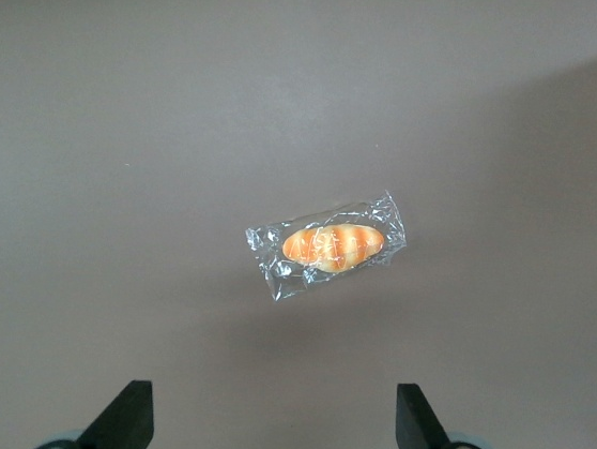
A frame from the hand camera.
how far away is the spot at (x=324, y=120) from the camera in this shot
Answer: 54.5 cm.
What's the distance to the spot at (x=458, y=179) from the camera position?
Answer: 55.3 cm.
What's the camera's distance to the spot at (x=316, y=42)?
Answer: 53.4 cm.
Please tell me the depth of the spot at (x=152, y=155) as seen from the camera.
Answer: 55.0 cm.
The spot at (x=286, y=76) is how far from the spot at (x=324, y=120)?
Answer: 7.4 cm.
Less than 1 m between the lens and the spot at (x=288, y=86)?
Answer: Yep.
